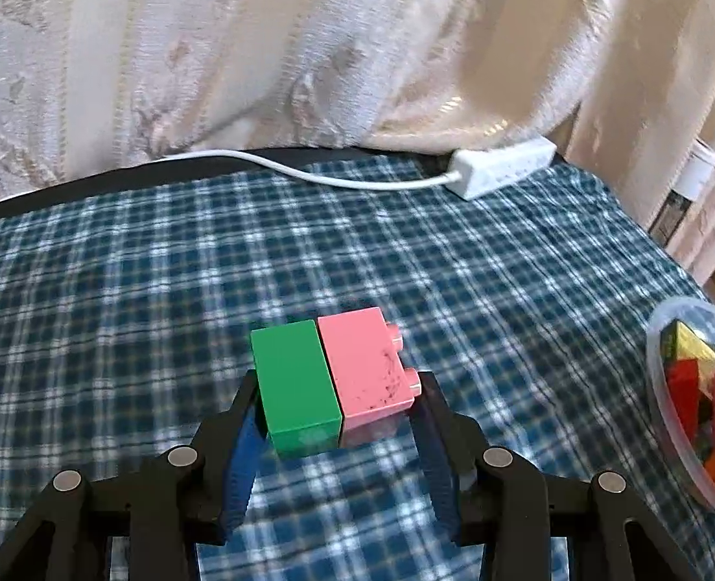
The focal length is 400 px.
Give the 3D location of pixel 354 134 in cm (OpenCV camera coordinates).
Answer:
(-0.2, -15.6, 37.9)

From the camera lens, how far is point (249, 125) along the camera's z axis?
14.45 inches

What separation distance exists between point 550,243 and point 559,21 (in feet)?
0.74

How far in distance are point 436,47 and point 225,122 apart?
24.5 centimetres

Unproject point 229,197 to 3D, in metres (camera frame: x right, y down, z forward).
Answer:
(-0.117, -0.085, 0.345)

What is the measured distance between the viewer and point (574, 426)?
225mm

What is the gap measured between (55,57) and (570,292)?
508mm

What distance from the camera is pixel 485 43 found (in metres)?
0.37

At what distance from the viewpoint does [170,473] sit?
0.223ft

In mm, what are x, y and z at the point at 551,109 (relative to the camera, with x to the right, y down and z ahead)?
(194, -176, 332)

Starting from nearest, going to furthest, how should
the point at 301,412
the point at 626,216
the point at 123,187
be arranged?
the point at 301,412
the point at 123,187
the point at 626,216

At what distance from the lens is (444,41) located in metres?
0.38

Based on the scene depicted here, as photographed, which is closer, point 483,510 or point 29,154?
point 483,510

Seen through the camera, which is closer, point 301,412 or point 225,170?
point 301,412

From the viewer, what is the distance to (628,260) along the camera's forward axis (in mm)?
366

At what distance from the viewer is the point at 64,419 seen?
0.588 feet

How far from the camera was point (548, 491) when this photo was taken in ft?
0.21

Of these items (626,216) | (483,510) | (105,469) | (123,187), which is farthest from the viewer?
(626,216)

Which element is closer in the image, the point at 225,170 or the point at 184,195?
the point at 184,195

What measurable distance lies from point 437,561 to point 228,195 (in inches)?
12.94

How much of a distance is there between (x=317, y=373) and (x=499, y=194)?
0.37 m

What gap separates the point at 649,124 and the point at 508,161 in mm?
302

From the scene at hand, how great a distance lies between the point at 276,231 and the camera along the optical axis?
31.8 centimetres
